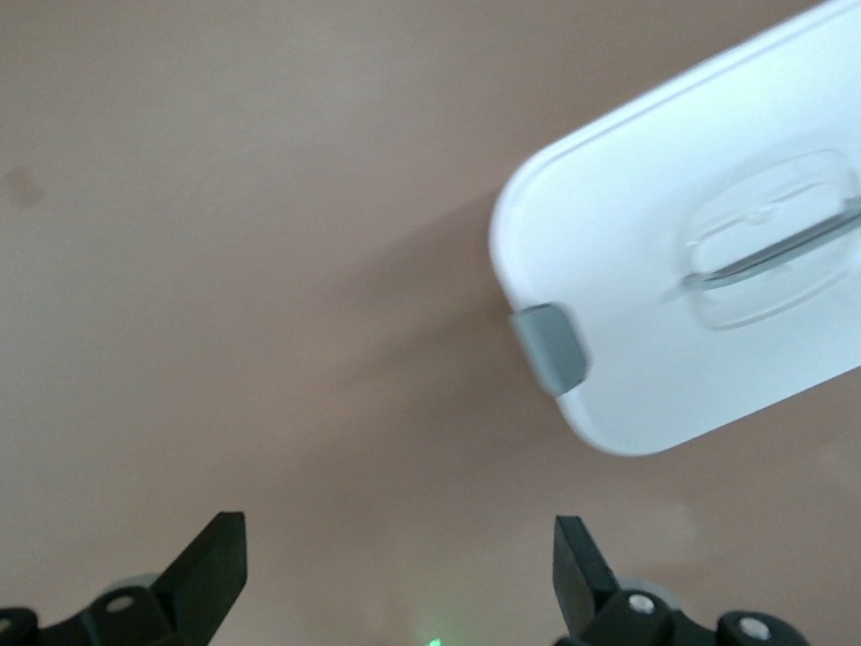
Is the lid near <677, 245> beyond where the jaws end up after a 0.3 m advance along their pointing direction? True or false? False.
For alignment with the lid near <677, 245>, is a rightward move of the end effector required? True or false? True.
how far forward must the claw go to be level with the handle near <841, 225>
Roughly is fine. ~18 cm.
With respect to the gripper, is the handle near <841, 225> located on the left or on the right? Right.
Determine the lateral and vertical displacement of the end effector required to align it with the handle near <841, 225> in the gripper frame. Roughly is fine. Right 27 cm, up 11 cm.
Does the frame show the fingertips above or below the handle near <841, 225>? Below.
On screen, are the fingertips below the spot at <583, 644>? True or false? False.
